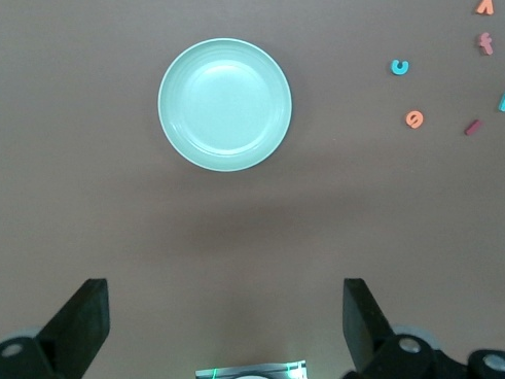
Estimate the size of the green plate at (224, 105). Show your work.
Actual span: about 19.9 cm
Edge pixels: (157, 105), (292, 105)
Apparent span = 292 - 157 = 135 px
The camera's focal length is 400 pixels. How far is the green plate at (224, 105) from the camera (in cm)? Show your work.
Distance = focal length * actual span / apparent span = 400 * 19.9 / 135 = 59.0 cm
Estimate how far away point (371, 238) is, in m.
0.652
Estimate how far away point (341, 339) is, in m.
0.685
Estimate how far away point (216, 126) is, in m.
0.611
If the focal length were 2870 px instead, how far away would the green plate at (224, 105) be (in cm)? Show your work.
Distance = focal length * actual span / apparent span = 2870 * 19.9 / 135 = 423.1 cm
